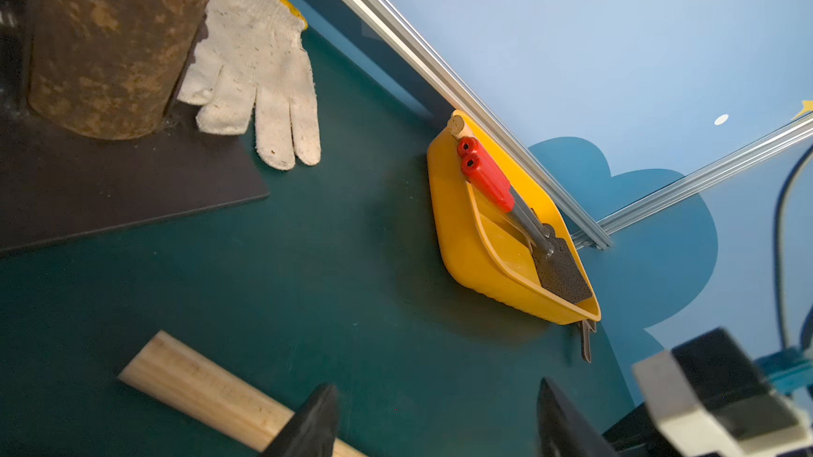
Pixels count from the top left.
[INFO] tool-frame up/down offset to the dark base plate @ [74, 185]: 0.029 m up
[INFO] jaw tips to the dark base plate @ [74, 185] forward along the tool axis: 0.076 m
[INFO] shift to point the gripper at the white work glove @ [250, 68]: 0.155 m left / 0.066 m up
[INFO] the wooden handle @ [168, 370] from gripper fingertips: 0.118 m
[INFO] the dark base plate @ [74, 185] lateral side vs the fingertips: Left
[INFO] the white work glove @ [250, 68] depth: 0.262 m
